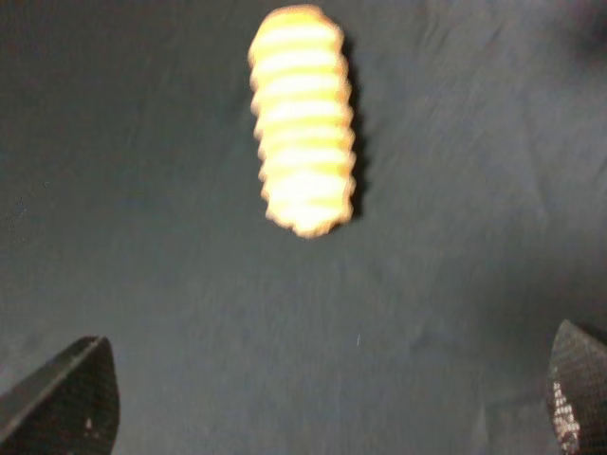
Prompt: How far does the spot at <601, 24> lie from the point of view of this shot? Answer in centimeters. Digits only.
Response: 39.4

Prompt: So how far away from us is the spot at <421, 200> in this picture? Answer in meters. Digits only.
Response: 0.388

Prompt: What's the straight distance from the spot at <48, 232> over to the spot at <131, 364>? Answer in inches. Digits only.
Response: 4.6

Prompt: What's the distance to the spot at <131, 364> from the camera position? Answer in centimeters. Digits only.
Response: 39.3

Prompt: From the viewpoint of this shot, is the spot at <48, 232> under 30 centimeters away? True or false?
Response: False.

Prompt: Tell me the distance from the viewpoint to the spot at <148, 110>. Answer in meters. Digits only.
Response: 0.433

